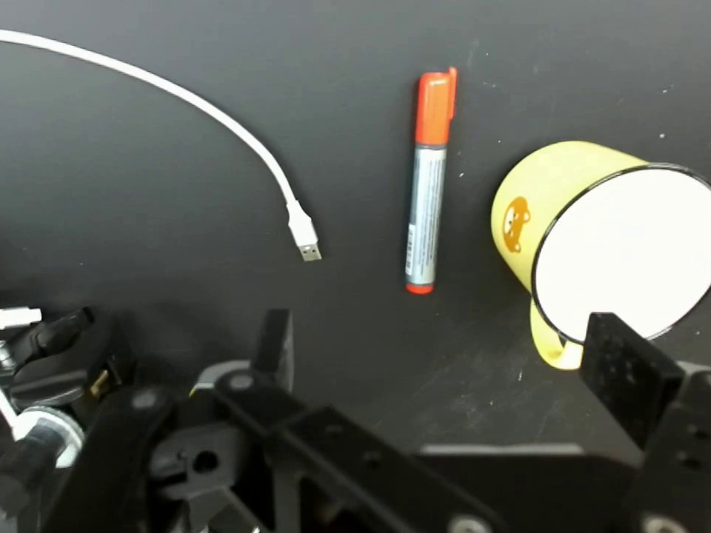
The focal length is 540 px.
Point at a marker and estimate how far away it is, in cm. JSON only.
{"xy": [428, 200], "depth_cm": 31.9}
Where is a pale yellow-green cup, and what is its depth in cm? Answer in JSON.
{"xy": [552, 200], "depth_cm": 26.3}
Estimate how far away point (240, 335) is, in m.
0.36
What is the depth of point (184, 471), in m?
0.11
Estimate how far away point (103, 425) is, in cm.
10.0
